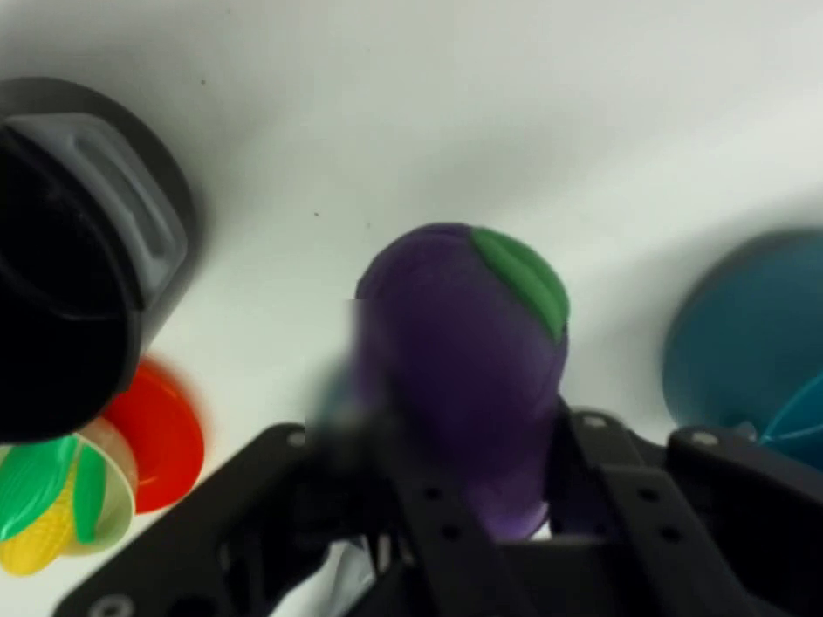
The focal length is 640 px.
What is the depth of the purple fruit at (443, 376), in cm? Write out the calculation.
Real size ≈ 4.7 cm
Edge pixels: (349, 365), (558, 391)
Apparent size = √((558 − 349)² + (391 − 365)²) = 211 px
Distance = focal length × real size ÷ apparent size = 640 × 4.7 ÷ 211 = 14.3 cm
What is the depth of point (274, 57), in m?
0.24
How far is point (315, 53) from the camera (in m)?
0.24
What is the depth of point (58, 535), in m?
0.28
